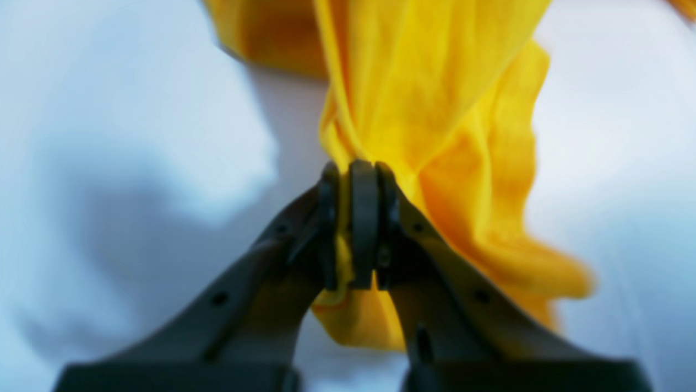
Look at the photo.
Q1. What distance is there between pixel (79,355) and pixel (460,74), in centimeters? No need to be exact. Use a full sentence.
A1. Going straight from pixel (79,355) to pixel (460,74) covers 22 cm.

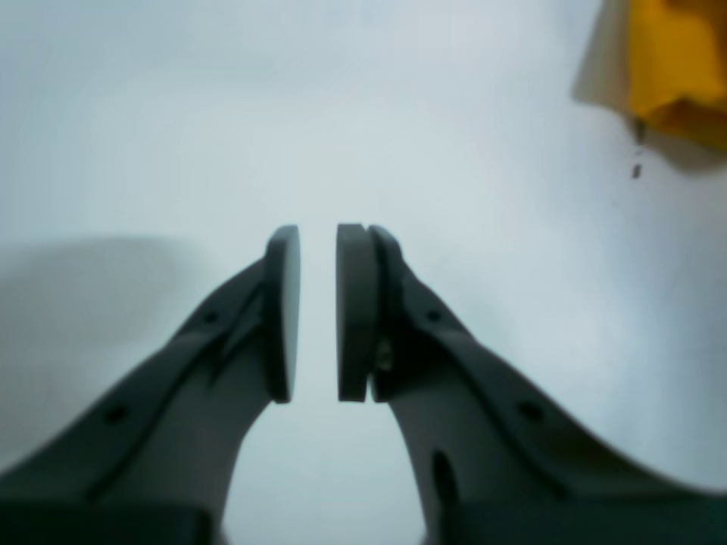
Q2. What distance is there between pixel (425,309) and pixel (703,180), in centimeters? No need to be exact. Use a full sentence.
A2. Going straight from pixel (425,309) to pixel (703,180) covers 15 cm.

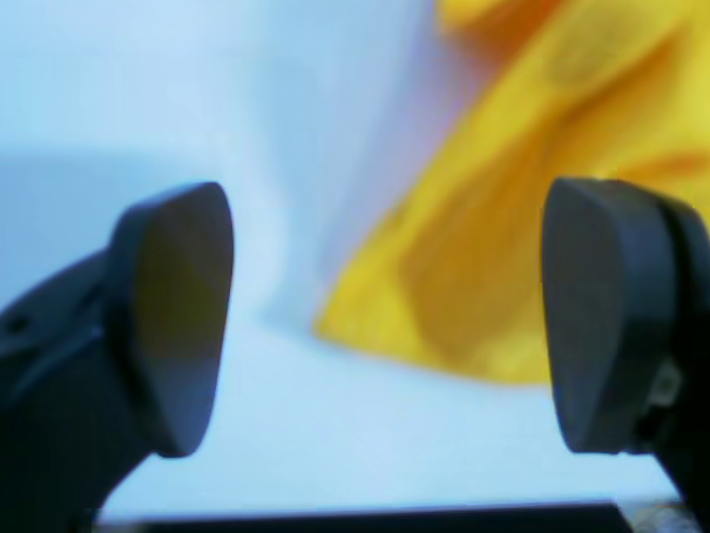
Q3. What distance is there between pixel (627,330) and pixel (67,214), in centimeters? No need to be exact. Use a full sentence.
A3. Going straight from pixel (627,330) to pixel (67,214) covers 16 cm.

